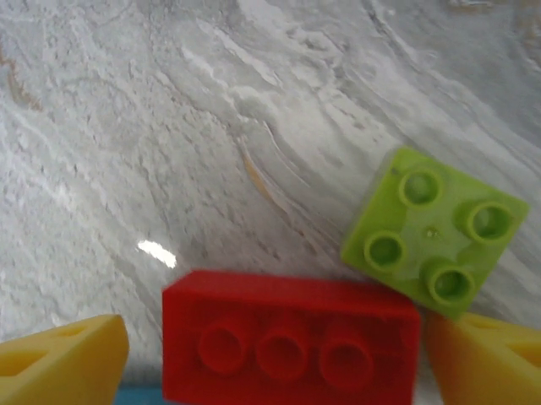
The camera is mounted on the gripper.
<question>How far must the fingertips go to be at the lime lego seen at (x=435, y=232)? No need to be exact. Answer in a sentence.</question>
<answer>The distance from the fingertips to the lime lego seen at (x=435, y=232) is 0.05 m.</answer>
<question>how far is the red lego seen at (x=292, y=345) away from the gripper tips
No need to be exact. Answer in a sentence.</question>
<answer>Distance from the claw tips to the red lego seen at (x=292, y=345) is estimated at 0.01 m.</answer>
